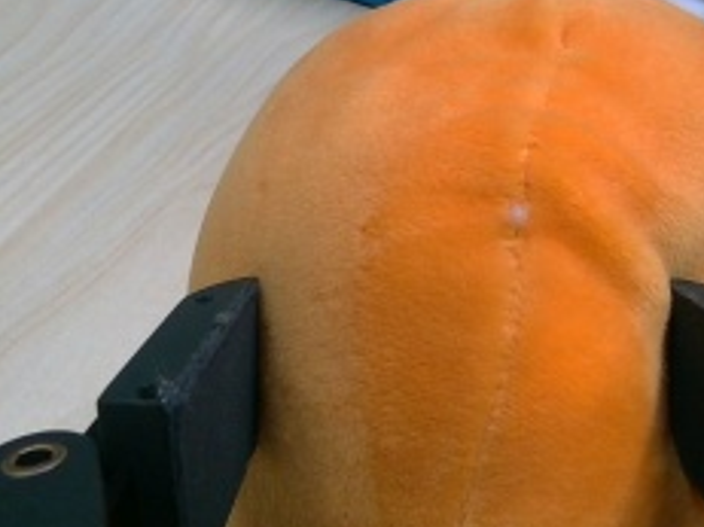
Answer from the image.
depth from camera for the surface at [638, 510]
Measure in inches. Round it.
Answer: 3 inches
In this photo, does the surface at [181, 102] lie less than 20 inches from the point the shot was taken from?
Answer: yep
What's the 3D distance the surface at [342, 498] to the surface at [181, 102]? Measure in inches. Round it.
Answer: 8 inches
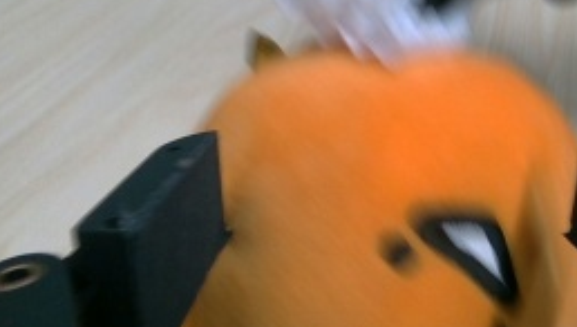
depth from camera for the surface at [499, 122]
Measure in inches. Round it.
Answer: 4 inches
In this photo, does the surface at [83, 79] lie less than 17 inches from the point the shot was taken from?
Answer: yep
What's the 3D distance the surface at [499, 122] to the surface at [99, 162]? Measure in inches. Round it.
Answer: 6 inches
